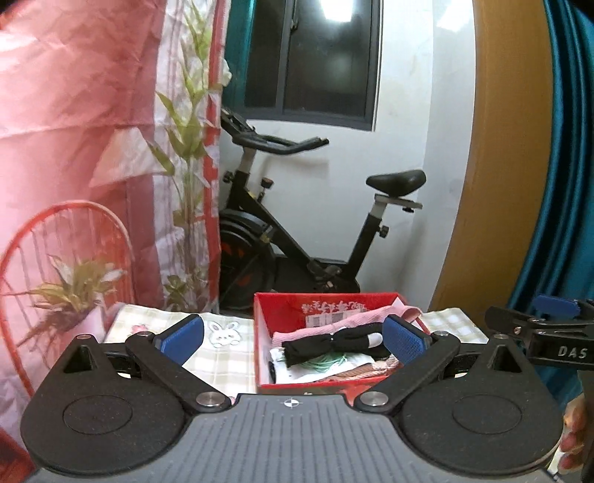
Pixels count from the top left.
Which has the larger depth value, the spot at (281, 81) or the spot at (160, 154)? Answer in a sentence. For the spot at (281, 81) versus the spot at (160, 154), the deeper object is the spot at (281, 81).
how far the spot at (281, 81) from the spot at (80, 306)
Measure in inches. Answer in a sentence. The spot at (281, 81) and the spot at (80, 306) are 55.4 inches apart.
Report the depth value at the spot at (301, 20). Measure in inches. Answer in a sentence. The camera sees the spot at (301, 20) at a depth of 45.9 inches.
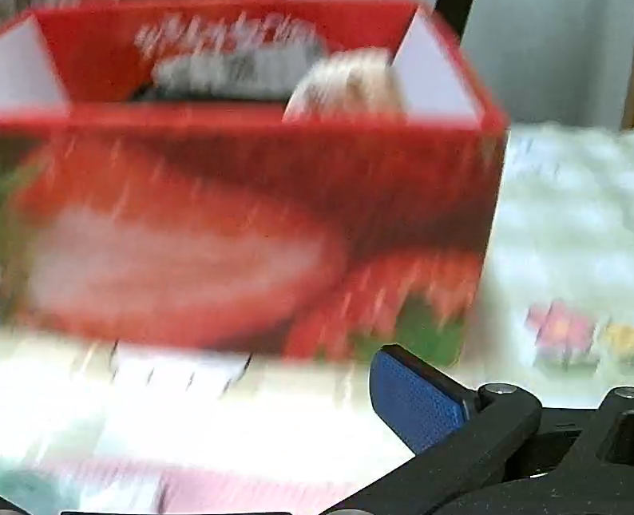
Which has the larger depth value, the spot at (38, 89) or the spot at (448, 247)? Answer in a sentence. For the spot at (38, 89) versus the spot at (448, 247), the deeper object is the spot at (38, 89).
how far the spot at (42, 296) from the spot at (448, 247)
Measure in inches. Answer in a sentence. The spot at (42, 296) and the spot at (448, 247) are 7.6 inches apart.
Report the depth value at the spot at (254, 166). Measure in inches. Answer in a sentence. The camera sees the spot at (254, 166) at a depth of 8.9 inches.
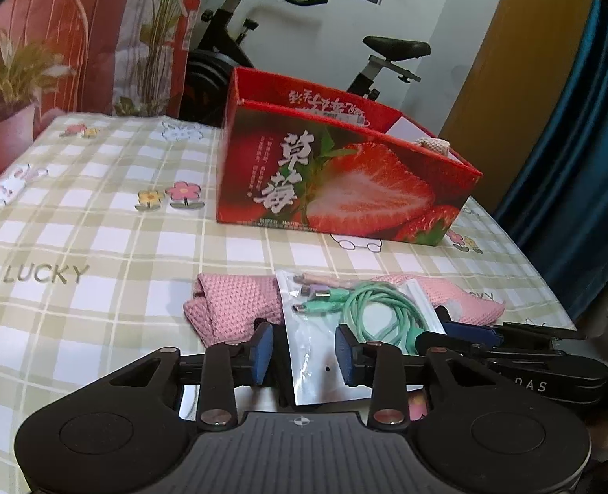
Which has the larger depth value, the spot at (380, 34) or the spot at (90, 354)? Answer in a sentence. For the spot at (380, 34) versus the spot at (90, 354), the deeper object is the spot at (380, 34).
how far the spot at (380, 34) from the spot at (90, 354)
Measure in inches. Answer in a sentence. The spot at (380, 34) and the spot at (90, 354) are 56.9 inches apart.
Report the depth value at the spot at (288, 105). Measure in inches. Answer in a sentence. The camera sees the spot at (288, 105) at a depth of 17.1 inches.
